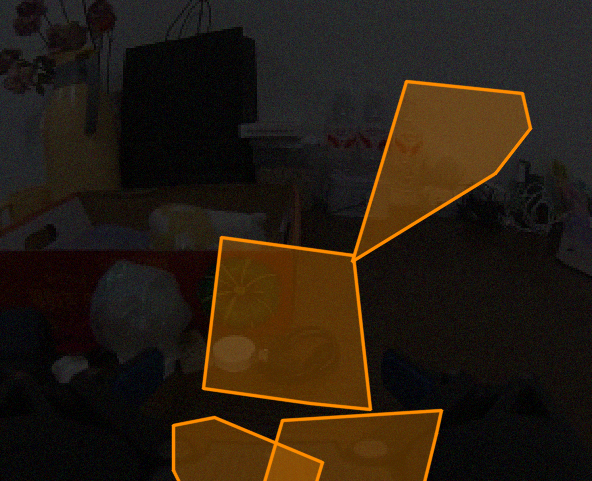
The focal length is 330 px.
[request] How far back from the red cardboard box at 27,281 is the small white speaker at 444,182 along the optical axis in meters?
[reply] Subtracting the depth of the red cardboard box at 27,281 from that of the small white speaker at 444,182 gives 0.371 metres.
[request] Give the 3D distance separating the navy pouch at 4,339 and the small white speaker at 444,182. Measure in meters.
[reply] Going straight from the navy pouch at 4,339 to the small white speaker at 444,182 covers 0.678 metres.
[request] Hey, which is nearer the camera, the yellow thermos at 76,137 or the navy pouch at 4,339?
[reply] Of the yellow thermos at 76,137 and the navy pouch at 4,339, the one in front from the camera's view is the navy pouch.
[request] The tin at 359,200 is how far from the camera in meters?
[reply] The tin at 359,200 sits 0.546 metres from the camera.
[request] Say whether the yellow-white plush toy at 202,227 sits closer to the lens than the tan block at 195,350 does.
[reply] no
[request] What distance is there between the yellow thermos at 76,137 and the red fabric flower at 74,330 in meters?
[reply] The distance from the yellow thermos at 76,137 to the red fabric flower at 74,330 is 0.390 metres.
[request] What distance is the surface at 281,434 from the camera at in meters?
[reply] The surface at 281,434 lies at roughly 0.159 metres from the camera.
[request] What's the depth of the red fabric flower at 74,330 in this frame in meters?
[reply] The estimated depth of the red fabric flower at 74,330 from the camera is 0.188 metres.
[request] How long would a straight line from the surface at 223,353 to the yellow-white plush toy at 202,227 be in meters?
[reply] The 3D distance between the surface at 223,353 and the yellow-white plush toy at 202,227 comes to 0.104 metres.
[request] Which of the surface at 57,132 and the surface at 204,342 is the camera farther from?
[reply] Between the surface at 57,132 and the surface at 204,342, the greater distance from the camera belongs to the surface at 57,132.
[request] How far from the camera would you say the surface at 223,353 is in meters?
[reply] The distance between the lens and the surface at 223,353 is 0.209 metres.
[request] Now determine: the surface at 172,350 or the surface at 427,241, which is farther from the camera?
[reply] Of the surface at 172,350 and the surface at 427,241, the more remote from the camera is the surface at 427,241.
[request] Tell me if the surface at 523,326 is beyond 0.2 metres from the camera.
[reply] yes
